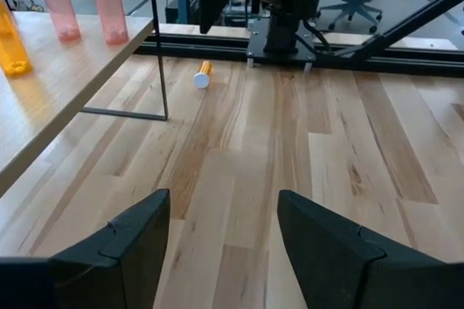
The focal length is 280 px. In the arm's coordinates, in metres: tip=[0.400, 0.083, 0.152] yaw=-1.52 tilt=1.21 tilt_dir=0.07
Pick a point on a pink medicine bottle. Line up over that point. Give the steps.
Pink medicine bottle: at (66, 12)
Going straight down, the gripper lands: below the image
Error right in the image ≈ -0.144 m
Error up in the image ≈ 0.227 m
Image right, in the arm's axes = (cos(yaw), sin(yaw)) = (cos(-1.52), sin(-1.52)) = (0.051, -0.999)
Image up, in the arm's axes = (-sin(yaw), cos(yaw)) = (0.999, 0.051)
Move = error right × image right + error up × image up = -0.144 × (0.051, -0.999) + 0.227 × (0.999, 0.051) = (0.219, 0.155) m
Goal = tip + move = (0.400, 0.083) + (0.219, 0.155) = (0.619, 0.238) m
Distance to move = √(0.219² + 0.155²) = 0.268 m
Lined up already (within 0.02 m)? 0.268 ≥ 0.02, so no
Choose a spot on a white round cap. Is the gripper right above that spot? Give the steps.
White round cap: at (200, 77)
Going straight down, the gripper lands: below the image
Error right in the image ≈ -0.022 m
Error up in the image ≈ 0.378 m
Image right, in the arm's axes = (cos(yaw), sin(yaw)) = (cos(-1.52), sin(-1.52)) = (0.051, -0.999)
Image up, in the arm's axes = (-sin(yaw), cos(yaw)) = (0.999, 0.051)
Move = error right × image right + error up × image up = -0.022 × (0.051, -0.999) + 0.378 × (0.999, 0.051) = (0.377, 0.041) m
Goal = tip + move = (0.400, 0.083) + (0.377, 0.041) = (0.777, 0.124) m
Distance to move = √(0.377² + 0.041²) = 0.379 m
Lined up (within 0.02 m)? 0.379 ≥ 0.02, so no
